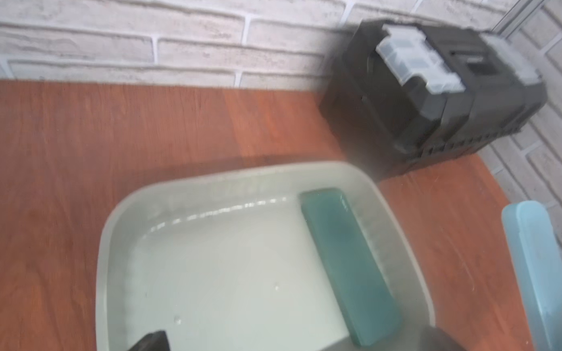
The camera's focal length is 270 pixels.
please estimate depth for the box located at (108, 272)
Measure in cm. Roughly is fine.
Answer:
around 26cm
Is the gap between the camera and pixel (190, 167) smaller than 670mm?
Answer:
yes
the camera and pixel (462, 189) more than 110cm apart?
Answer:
no
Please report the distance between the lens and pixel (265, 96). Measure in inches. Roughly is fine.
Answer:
around 20in
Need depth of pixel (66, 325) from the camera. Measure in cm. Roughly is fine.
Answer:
around 28cm
